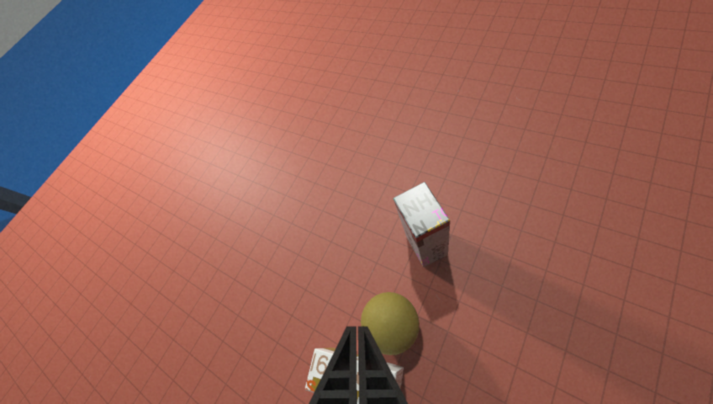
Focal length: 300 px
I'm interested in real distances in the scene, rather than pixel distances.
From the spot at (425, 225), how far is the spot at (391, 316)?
7.6 centimeters
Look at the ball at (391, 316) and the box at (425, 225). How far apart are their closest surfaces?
3.3 centimeters
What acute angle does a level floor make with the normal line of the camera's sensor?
61°
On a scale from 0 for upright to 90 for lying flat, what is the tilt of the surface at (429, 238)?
0°
